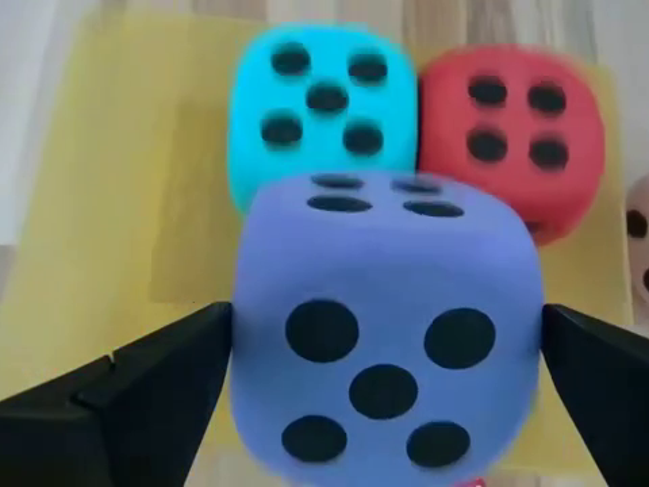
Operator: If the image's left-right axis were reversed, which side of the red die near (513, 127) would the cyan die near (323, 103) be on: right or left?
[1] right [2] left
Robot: 1
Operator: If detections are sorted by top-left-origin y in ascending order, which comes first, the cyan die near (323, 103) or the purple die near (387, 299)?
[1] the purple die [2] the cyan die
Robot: 2
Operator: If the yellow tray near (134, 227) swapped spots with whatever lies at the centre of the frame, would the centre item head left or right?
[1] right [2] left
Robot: 2
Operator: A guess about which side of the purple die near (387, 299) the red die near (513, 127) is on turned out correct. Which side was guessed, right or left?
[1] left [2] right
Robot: 2
